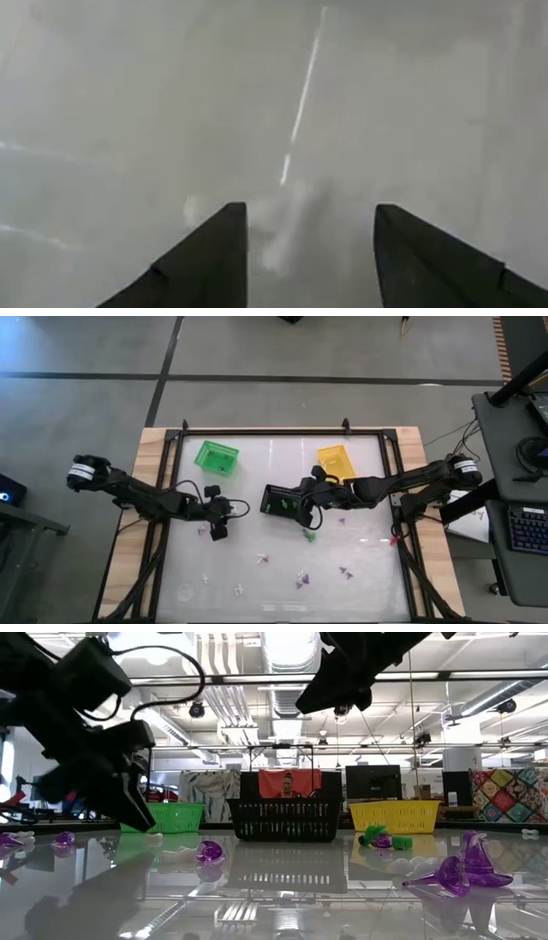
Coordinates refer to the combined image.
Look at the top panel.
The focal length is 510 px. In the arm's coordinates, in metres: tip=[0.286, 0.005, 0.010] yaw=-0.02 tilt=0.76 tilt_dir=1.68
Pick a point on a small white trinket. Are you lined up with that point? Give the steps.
Small white trinket: pixel (286, 224)
Where the gripper would land if lowered vertically: (316, 239)
Offset right in the image ≈ -0.007 m
Offset up in the image ≈ 0.005 m
Image right, in the arm's axes = (cos(yaw), sin(yaw)) = (cos(-0.02), sin(-0.02)) = (1.000, -0.020)
Image up, in the arm's axes = (-sin(yaw), cos(yaw)) = (0.020, 1.000)
Move = offset right × image right + offset up × image up = -0.007 × (1.000, -0.020) + 0.005 × (0.020, 1.000) = (-0.007, 0.005) m
New position = tip + move = (0.286, 0.005) + (-0.007, 0.005) = (0.279, 0.010) m
Length of the move = √((-0.007)² + 0.005²) = 0.009 m
Lined up (within 0.02 m)? 0.009 < 0.02, so yes
